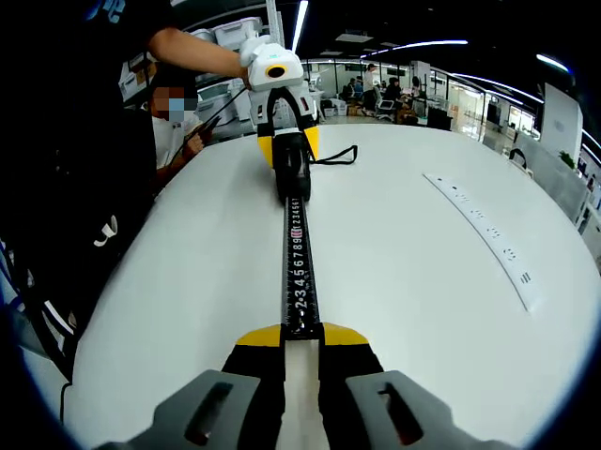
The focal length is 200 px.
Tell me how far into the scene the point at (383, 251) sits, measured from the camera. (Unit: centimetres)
19.1
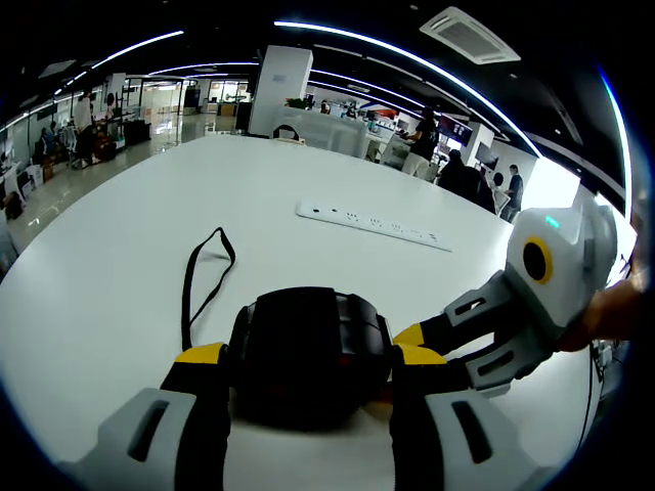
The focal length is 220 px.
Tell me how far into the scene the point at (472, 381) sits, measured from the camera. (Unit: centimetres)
9.1
